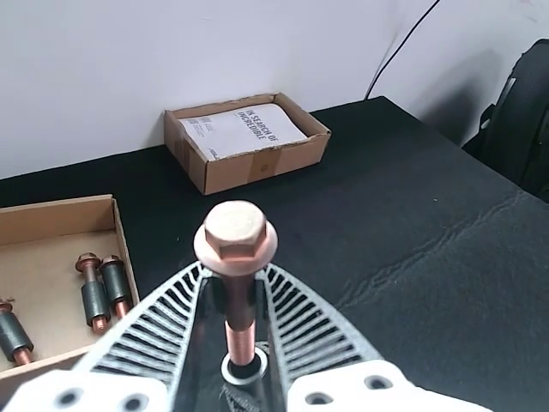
[request] How far from the camera would you say the copper bolt near (236, 245) is? (in inches)
[reply] about 4 inches
[request] Which one is less deep in the scene, the spot at (317, 354) or the spot at (304, 46)?
[reply] the spot at (317, 354)
[request] In this picture, how far from the camera is the spot at (75, 220)? (in inches)
[reply] about 14 inches
[request] Tell me the distance from the camera to the spot at (153, 142). (in inches)
[reply] about 20 inches
